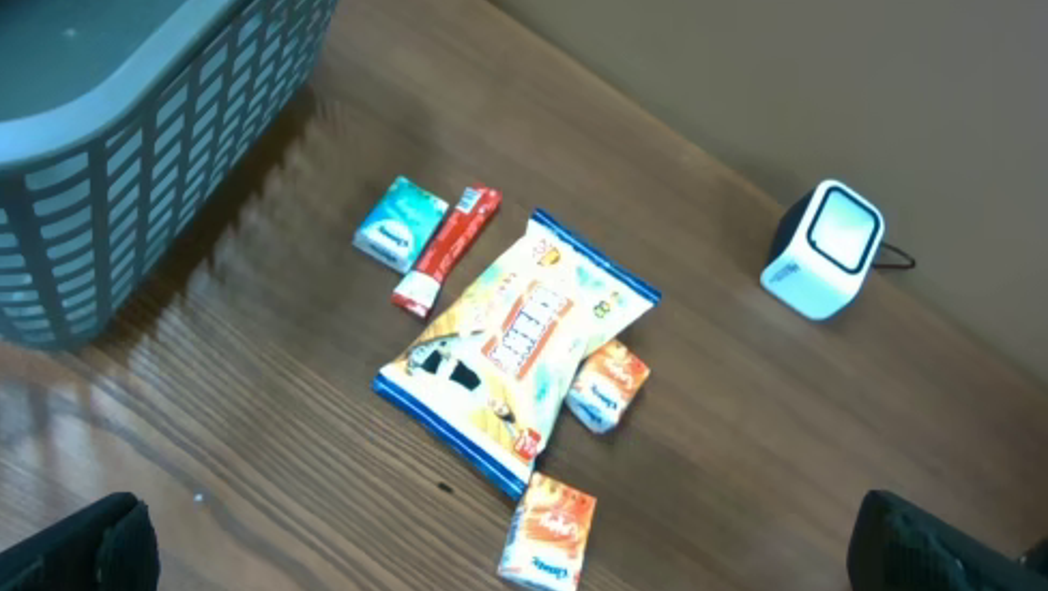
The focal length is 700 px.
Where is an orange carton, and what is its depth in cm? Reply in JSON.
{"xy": [548, 538], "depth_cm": 49.3}
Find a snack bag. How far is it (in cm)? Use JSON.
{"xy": [482, 377], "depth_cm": 53.8}
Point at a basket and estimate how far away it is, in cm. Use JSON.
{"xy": [69, 37], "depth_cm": 54.7}
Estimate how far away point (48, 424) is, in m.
0.436
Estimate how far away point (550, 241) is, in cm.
61.8
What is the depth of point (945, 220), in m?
0.771
